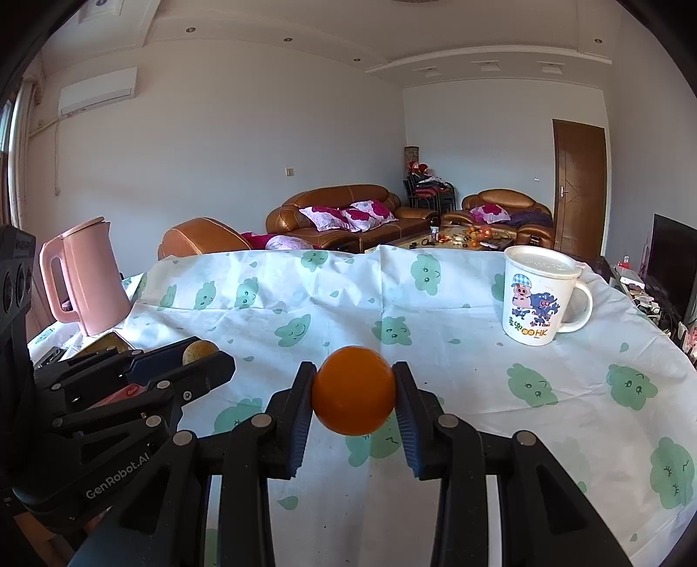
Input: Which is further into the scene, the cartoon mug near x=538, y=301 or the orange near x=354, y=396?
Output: The cartoon mug.
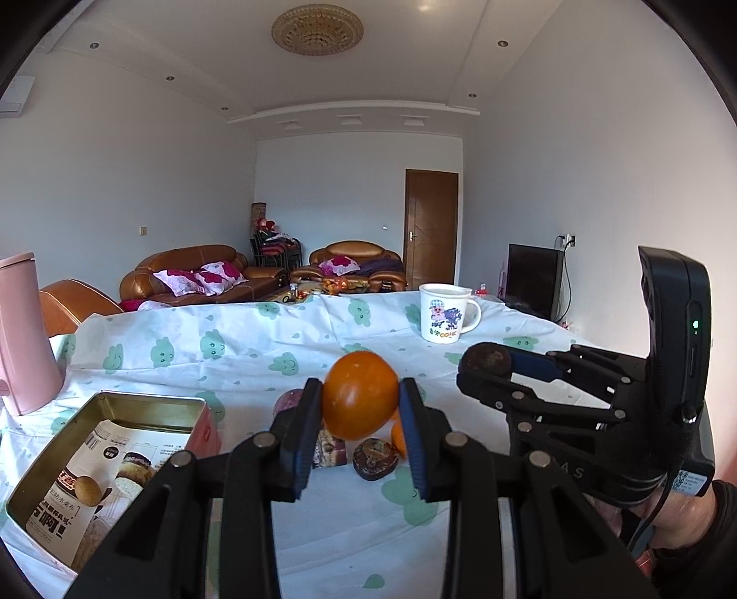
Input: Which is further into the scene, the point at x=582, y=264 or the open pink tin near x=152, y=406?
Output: The point at x=582, y=264.
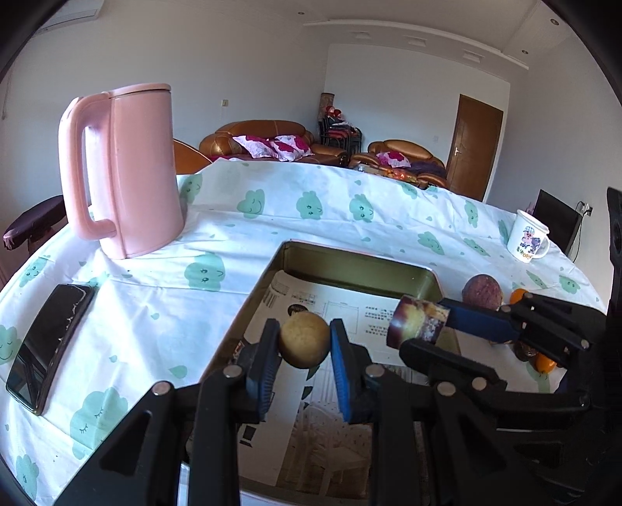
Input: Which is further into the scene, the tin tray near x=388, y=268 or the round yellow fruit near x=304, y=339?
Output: The tin tray.
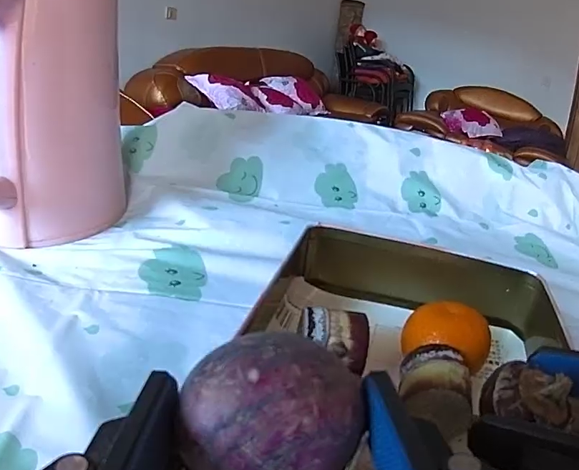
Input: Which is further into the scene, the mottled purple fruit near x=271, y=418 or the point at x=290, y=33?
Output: The point at x=290, y=33.
